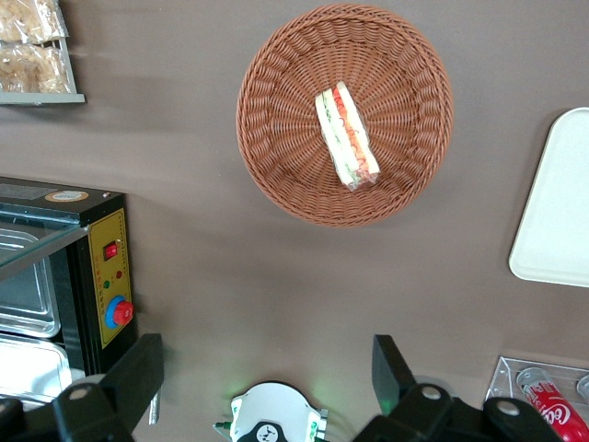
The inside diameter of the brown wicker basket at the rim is 27.6 centimeters.
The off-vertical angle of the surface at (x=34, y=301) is 86 deg.
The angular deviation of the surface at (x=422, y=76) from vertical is 26 deg.
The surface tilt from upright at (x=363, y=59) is 86 deg.
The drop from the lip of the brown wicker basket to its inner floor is 4.5 centimeters.
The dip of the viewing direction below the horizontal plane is 69 deg.
